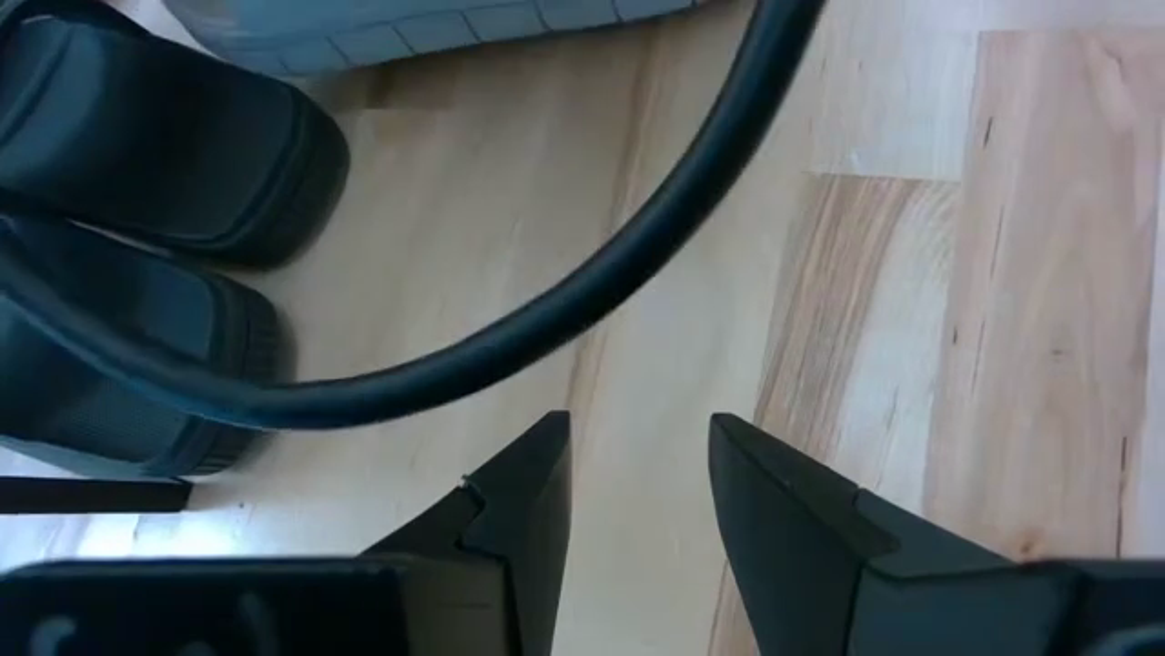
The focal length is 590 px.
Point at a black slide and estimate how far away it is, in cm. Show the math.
Pixel: (168, 146)
Opposite edges: (127, 236), (186, 48)
Size in pixels = sqrt((186 - 127)**2 + (236 - 48)**2) = 197 px
Real size ~ 8.3 cm
Depth = focal length * real size / size in pixels = 590 * 8.3 / 197 = 24.9 cm
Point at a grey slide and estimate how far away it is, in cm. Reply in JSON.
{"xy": [284, 37], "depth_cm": 20.9}
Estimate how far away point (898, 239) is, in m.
0.167
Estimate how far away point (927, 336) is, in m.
0.158
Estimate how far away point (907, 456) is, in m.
0.152
